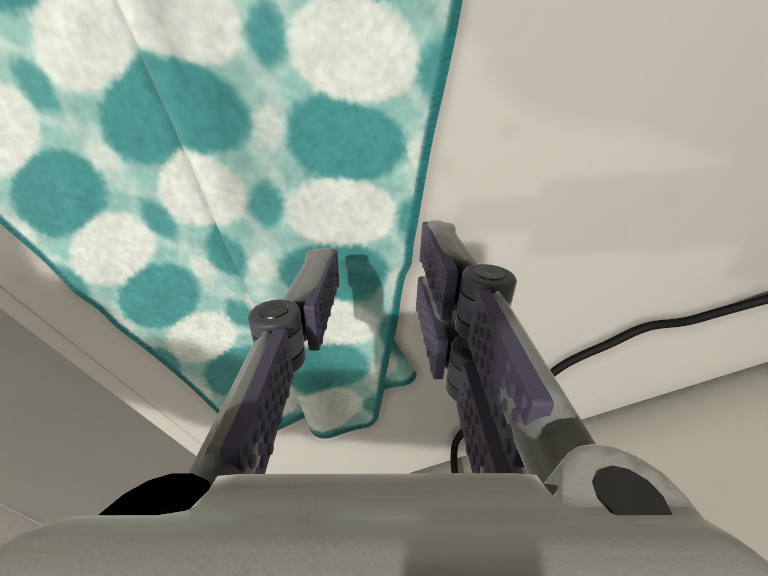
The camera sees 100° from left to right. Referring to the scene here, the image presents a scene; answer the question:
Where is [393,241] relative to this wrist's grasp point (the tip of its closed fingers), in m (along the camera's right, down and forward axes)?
(0.008, -0.028, 0.067)

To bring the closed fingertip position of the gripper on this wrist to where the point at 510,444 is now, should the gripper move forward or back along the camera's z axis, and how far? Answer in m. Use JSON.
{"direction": "back", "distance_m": 0.070}

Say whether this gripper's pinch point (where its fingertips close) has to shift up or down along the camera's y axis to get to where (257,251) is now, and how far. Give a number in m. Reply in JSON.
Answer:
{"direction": "up", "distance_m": 0.020}

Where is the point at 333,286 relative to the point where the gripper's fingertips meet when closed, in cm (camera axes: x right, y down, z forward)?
(-1.9, 0.0, 0.2)

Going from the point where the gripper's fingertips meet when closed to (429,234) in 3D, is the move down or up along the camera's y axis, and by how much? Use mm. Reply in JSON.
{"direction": "up", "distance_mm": 20}

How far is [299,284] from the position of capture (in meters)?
0.112

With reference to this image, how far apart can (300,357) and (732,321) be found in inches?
11.82

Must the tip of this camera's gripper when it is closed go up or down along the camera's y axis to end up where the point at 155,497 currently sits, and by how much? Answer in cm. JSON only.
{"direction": "down", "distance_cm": 3.1}

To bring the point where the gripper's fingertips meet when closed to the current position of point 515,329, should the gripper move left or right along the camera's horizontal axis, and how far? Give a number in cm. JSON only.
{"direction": "right", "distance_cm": 3.1}

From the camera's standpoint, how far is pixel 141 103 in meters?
0.164

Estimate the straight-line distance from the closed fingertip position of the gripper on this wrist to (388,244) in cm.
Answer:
7.2

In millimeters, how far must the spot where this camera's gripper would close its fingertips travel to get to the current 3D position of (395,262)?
70

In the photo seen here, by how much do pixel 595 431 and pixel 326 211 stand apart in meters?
0.278

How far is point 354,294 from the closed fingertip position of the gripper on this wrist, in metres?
0.078

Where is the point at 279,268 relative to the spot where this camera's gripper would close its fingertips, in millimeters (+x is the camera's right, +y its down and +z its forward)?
(-60, -11, 59)

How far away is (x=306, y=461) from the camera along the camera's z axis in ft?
1.021

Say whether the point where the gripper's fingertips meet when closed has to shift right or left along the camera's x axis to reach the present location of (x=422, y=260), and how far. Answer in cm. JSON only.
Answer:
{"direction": "right", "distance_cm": 1.9}

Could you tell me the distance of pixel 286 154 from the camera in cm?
17.3

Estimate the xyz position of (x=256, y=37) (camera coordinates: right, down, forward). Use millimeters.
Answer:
(-60, -117, 150)

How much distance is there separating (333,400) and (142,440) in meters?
0.391
